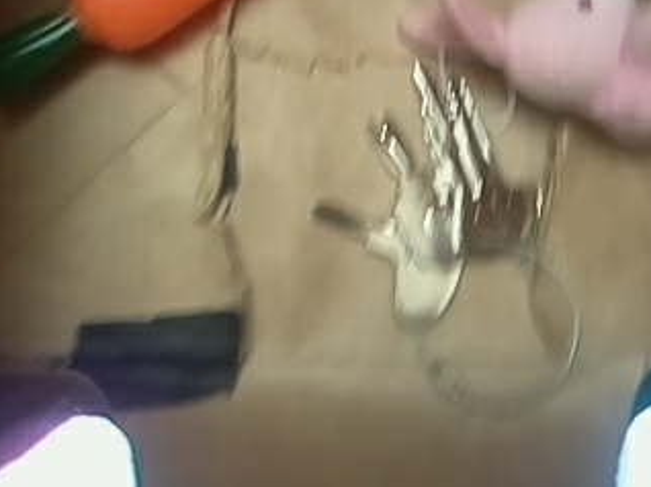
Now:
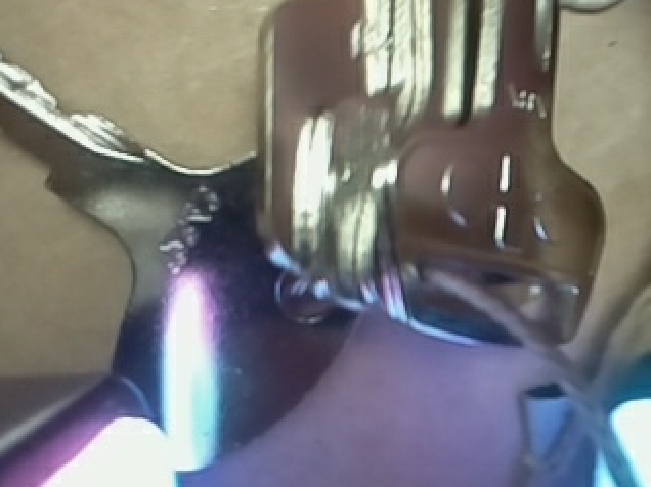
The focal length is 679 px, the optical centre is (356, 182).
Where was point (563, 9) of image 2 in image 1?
[489, 139]
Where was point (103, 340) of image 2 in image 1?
[390, 290]
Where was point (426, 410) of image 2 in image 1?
[493, 278]
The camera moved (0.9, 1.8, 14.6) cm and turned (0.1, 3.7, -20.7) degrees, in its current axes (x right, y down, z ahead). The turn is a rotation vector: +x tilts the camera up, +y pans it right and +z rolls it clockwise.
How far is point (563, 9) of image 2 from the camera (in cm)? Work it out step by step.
In image 1: (489, 139)
Lens distortion: small
With the camera's turn undone = (489, 139) rotated by (-0.1, -3.7, 20.7) degrees = (451, 182)
Shift in y = 182 - 9 = 173 px
Pixels from centre = 182 - 182 = 0 px
Depth = (focal length * move down - pixels from centre * move ahead) / shift = (679 * 1.8 - 0 * 14.6) / 173 = (1222.2 - 0) / 173 = 1222.2 / 173 = 7.1 cm
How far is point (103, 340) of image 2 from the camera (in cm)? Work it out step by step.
In image 1: (390, 290)
Lens distortion: small
With the camera's turn undone = (390, 290) rotated by (-0.1, -3.7, 20.7) degrees = (306, 288)
Shift in x = 306 - 103 = 203 px
Pixels from centre = 306 - 356 = -50 px
Depth = (focal length * move right - pixels from centre * move ahead) / shift = (679 * 0.9 - (-50) * 14.6) / 203 = (611.1 - (-730)) / 203 = 1341.1 / 203 = 6.6 cm
